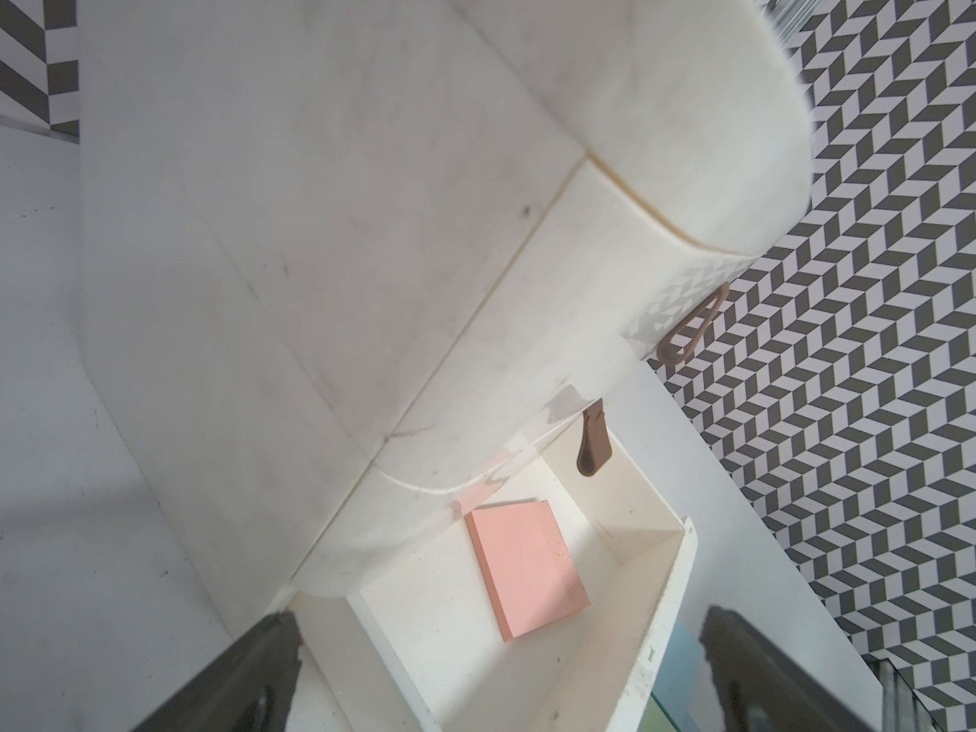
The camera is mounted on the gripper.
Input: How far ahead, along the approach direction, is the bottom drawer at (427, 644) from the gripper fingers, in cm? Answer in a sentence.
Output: The remaining forward travel before the fingers are even with the bottom drawer at (427, 644) is 8.5 cm.
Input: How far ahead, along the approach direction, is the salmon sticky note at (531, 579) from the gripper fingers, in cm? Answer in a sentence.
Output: The remaining forward travel before the fingers are even with the salmon sticky note at (531, 579) is 13.6 cm.
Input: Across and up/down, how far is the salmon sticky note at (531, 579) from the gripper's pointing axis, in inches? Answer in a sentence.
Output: The alignment correction needed for the salmon sticky note at (531, 579) in gripper coordinates is 1.4 in right and 6.1 in down.
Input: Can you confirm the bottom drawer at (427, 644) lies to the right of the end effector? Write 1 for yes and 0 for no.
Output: 0
